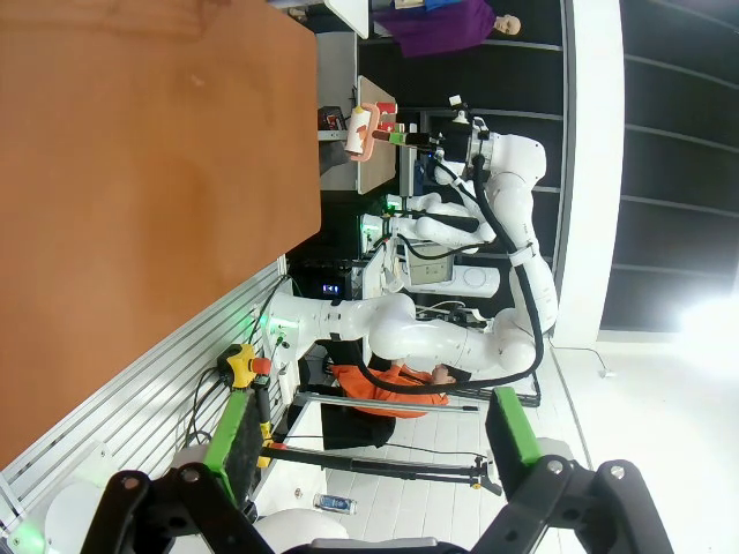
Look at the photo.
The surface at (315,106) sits 1.1 metres from the camera.
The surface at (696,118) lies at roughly 3.2 metres from the camera.
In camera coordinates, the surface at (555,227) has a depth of 4.1 metres.
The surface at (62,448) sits 0.4 metres from the camera.
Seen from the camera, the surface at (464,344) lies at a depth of 1.0 metres.
